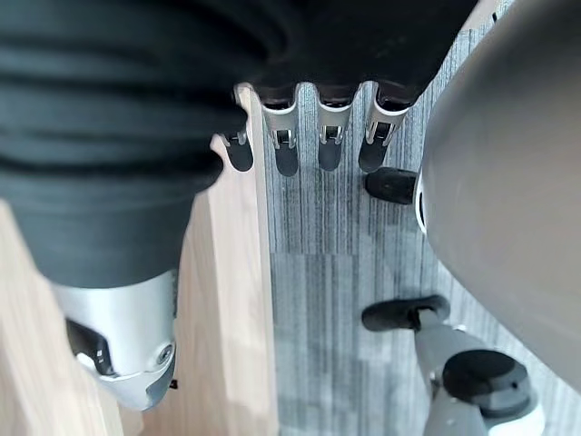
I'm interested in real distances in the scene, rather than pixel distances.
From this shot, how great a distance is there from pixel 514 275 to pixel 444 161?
0.180 ft

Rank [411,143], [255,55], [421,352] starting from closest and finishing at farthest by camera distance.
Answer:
[255,55] < [421,352] < [411,143]

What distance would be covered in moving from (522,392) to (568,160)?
30.7cm

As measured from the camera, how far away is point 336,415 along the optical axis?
663 millimetres

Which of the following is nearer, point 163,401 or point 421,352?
point 421,352

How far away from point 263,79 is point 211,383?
0.681 m

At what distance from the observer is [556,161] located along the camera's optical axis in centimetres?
8.2

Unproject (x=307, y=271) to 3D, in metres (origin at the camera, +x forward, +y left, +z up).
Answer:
(0.619, -0.070, -0.087)

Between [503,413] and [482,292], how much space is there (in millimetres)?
249

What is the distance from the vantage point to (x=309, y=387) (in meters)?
0.662

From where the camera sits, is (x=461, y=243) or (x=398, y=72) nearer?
(x=398, y=72)

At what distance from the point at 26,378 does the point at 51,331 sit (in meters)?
0.049

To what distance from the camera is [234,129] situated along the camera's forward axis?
72 millimetres

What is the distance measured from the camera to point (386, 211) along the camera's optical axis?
57.1 centimetres

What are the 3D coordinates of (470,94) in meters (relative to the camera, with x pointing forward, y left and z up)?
(0.110, -0.076, 0.053)

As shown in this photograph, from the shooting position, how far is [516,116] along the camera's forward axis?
0.303 feet

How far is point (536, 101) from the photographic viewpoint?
0.284 ft

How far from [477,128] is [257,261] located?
486 mm

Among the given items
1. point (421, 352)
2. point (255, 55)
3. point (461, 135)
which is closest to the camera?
point (255, 55)

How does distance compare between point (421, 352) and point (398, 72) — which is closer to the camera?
point (398, 72)

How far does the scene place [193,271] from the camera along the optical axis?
0.589 meters

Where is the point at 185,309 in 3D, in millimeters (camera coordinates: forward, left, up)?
(609, 192, -167)

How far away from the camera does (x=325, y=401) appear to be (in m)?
0.662
